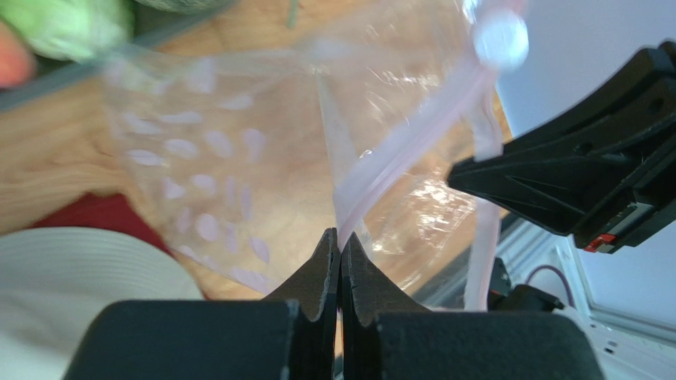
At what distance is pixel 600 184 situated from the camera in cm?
18.8

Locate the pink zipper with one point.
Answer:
[412,134]

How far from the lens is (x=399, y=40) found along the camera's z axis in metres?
0.503

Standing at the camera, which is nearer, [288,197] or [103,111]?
[103,111]

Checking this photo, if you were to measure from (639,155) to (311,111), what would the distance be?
0.355 m

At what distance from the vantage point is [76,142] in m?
0.343

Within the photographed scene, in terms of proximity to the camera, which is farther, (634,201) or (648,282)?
(648,282)

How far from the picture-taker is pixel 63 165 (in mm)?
339

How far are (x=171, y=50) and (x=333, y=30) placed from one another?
211 mm

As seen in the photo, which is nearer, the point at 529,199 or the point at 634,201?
the point at 634,201

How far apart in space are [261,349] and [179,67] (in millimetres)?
423

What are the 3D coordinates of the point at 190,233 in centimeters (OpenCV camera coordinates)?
(-17.3, 4.5, 39.0)

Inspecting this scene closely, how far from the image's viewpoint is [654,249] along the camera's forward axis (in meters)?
0.606

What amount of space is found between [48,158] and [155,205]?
4.10 inches

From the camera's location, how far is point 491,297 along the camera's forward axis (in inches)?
21.03

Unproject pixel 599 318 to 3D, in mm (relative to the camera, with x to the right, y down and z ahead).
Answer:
(559, 273, 739)

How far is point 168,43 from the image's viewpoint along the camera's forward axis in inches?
15.01

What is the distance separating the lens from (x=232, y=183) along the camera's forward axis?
16.08 inches
